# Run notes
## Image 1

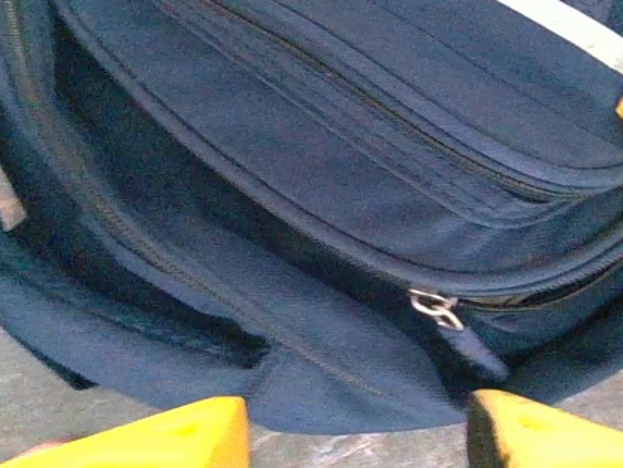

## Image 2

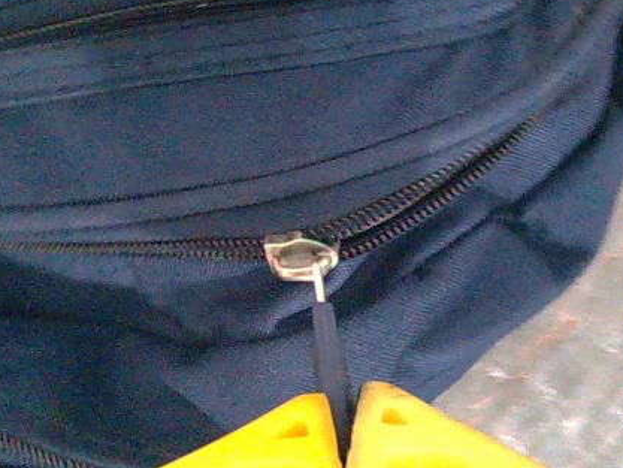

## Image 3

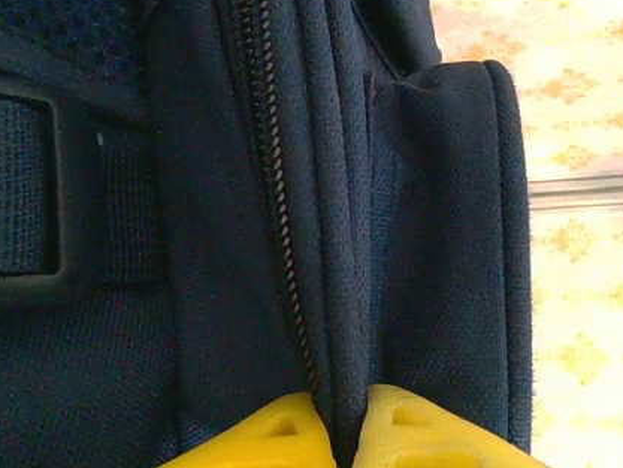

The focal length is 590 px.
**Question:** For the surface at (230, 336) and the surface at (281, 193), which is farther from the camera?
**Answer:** the surface at (230, 336)

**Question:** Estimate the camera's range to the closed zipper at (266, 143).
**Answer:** 8.7 centimetres

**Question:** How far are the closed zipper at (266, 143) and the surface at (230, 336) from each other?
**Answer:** 3.8 centimetres

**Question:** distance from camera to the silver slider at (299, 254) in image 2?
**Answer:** 13.3 centimetres

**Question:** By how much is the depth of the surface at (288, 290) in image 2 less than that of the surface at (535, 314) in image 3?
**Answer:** 55.9 centimetres

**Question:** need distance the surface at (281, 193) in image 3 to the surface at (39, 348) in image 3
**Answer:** 5.5 centimetres

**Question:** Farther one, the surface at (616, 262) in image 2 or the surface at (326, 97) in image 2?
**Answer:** the surface at (616, 262) in image 2

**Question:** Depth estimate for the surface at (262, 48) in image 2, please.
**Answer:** 13.4 centimetres

